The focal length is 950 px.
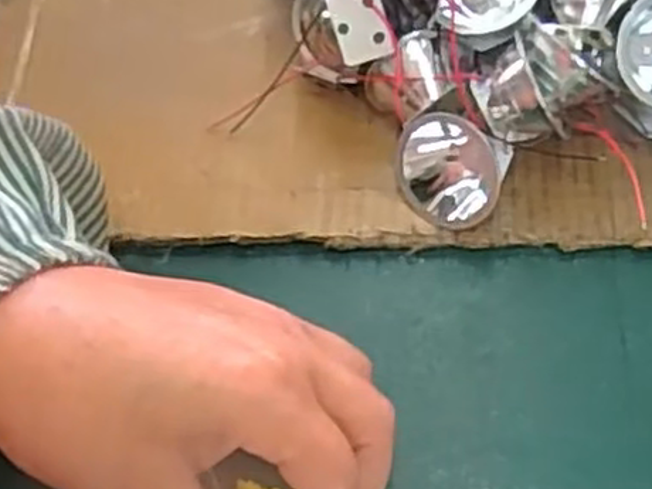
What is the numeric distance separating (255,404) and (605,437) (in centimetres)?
13.8

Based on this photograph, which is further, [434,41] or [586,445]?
[434,41]

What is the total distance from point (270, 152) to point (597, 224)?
5.27 inches

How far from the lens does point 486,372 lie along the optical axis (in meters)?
0.344

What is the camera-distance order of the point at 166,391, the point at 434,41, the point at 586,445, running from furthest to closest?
the point at 434,41 > the point at 586,445 > the point at 166,391

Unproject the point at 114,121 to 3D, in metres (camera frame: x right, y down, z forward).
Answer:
(-0.084, -0.051, 0.409)

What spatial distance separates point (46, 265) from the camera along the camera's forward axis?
27.2cm

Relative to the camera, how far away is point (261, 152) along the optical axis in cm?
39.1

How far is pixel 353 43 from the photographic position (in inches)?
13.84

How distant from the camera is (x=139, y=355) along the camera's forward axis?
25.7 centimetres

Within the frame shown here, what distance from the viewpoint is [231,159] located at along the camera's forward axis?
39.1 centimetres

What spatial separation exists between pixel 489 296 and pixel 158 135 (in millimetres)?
150

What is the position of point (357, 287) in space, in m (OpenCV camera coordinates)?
(0.013, 0.016, 0.368)

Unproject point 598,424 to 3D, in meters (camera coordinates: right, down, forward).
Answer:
(0.097, 0.064, 0.330)

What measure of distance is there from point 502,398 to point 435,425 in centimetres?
2.6

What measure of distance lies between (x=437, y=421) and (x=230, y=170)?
0.425 feet

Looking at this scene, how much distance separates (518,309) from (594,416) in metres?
0.049

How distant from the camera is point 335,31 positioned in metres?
0.353

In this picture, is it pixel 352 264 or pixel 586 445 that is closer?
pixel 586 445

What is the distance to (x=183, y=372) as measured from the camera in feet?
0.840

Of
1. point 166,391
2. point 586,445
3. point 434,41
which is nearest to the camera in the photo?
point 166,391

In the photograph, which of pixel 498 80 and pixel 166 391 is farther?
pixel 498 80

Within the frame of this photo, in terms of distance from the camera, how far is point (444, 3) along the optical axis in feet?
1.152
